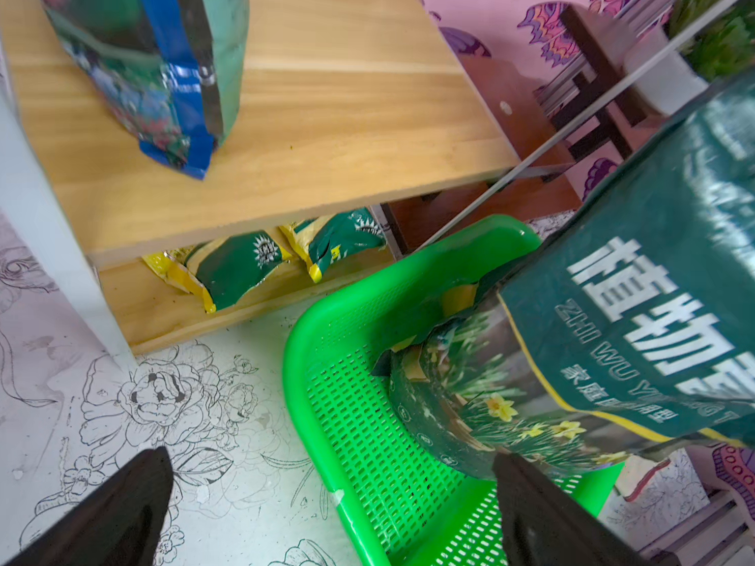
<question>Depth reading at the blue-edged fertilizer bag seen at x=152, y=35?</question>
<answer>104 mm</answer>
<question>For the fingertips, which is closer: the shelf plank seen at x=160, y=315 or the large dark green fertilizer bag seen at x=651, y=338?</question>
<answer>the large dark green fertilizer bag</answer>
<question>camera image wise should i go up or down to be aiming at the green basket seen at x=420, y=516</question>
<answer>down</answer>
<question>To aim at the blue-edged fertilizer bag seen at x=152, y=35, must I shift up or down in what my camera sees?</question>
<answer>up</answer>
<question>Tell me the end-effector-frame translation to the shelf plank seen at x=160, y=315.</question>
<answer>left: 145 mm, then down: 69 mm, then forward: 182 mm</answer>
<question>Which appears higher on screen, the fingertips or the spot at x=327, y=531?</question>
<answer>the fingertips</answer>
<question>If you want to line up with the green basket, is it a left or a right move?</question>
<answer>right</answer>
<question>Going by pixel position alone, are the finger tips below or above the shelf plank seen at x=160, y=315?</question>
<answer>below</answer>
